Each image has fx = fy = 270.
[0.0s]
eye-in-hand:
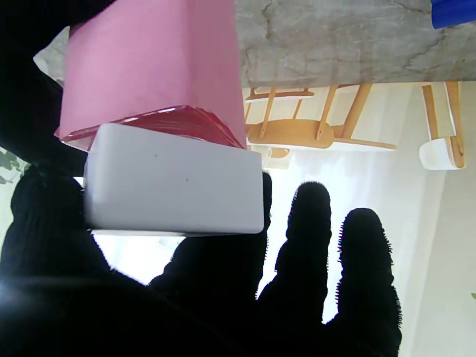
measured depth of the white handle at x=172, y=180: 8.1cm.
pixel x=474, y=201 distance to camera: 36.5cm.
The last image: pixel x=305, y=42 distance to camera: 37.5cm.
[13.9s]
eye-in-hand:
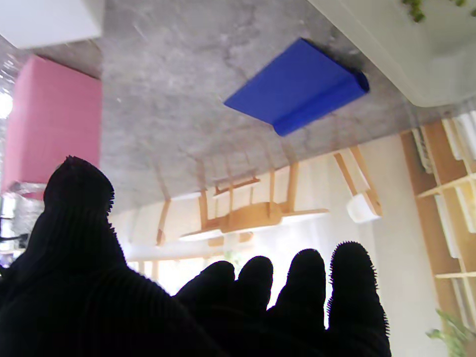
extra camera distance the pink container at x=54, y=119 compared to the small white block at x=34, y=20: 6.0cm.
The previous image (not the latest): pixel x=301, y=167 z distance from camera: 49.2cm.
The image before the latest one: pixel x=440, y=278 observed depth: 35.4cm.
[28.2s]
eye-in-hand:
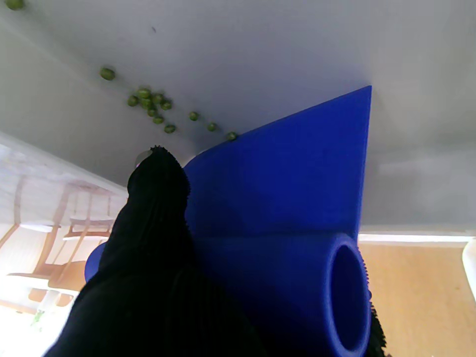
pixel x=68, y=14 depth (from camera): 9.7cm.
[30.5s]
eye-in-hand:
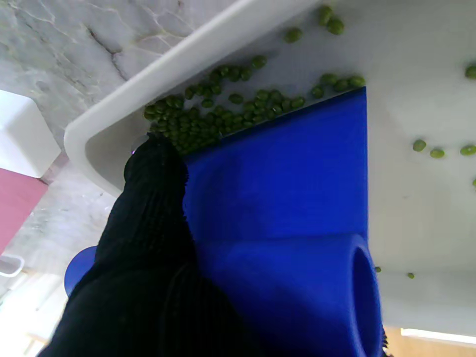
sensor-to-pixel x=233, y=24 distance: 6.8cm.
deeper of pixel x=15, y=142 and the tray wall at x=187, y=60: Pixel x=15, y=142.
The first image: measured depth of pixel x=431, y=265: 36.3cm.
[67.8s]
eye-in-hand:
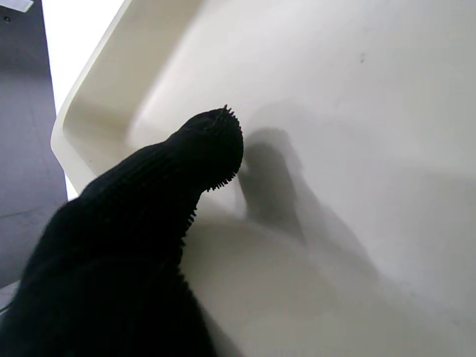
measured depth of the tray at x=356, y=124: 9.8cm.
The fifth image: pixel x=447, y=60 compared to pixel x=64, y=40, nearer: Pixel x=447, y=60.
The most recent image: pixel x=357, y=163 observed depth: 9.8cm.
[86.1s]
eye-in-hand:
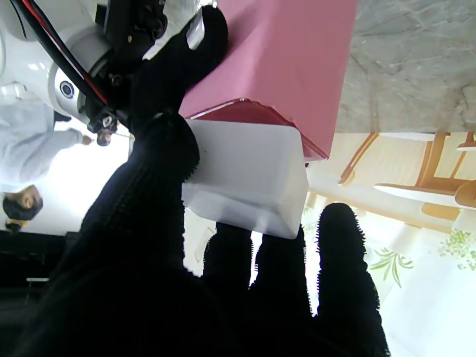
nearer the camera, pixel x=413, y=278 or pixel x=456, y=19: Pixel x=456, y=19.
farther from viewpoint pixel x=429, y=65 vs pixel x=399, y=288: Pixel x=399, y=288.
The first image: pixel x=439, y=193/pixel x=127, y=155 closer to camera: Pixel x=127, y=155.
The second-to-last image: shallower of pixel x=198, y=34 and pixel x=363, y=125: Pixel x=363, y=125.
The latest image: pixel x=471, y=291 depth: 36.7cm.
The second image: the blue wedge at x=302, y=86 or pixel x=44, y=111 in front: Pixel x=44, y=111.
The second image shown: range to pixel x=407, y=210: 41.4cm.
